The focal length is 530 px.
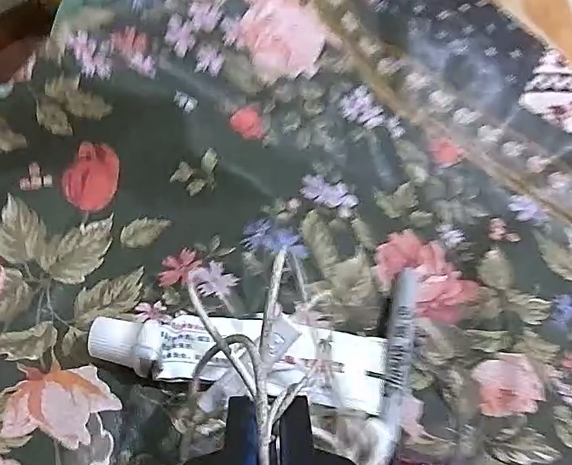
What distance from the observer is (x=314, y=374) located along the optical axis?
6.69 inches

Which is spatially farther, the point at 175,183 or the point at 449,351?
the point at 449,351

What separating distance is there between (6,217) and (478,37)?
0.979 ft

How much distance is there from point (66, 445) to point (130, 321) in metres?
0.042

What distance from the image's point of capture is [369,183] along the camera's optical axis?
263mm

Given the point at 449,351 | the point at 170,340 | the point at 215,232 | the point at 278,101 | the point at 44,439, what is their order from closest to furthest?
the point at 44,439, the point at 170,340, the point at 215,232, the point at 449,351, the point at 278,101

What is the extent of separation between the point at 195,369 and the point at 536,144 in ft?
0.849

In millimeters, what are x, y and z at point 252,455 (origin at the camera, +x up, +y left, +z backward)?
(-42, 6, -94)

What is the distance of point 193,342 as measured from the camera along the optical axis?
15.8 cm

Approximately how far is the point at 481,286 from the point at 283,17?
0.167 metres

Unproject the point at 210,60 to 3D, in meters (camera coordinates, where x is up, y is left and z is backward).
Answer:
(0.080, 0.034, -0.231)

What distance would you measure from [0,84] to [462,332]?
87.9 cm

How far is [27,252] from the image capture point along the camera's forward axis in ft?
0.577

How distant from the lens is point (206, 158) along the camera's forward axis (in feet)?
0.660

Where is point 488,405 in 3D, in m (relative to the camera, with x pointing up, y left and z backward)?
(-0.073, -0.089, -0.207)

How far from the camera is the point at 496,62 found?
1.032ft

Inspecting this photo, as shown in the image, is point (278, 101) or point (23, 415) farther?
point (278, 101)

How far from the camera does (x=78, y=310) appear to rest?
167 mm

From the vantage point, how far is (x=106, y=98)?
197 mm

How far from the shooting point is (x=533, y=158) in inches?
11.80

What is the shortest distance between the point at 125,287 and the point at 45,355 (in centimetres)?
3.7

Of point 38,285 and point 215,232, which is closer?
point 38,285

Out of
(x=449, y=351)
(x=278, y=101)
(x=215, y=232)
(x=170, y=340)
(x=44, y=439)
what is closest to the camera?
(x=44, y=439)
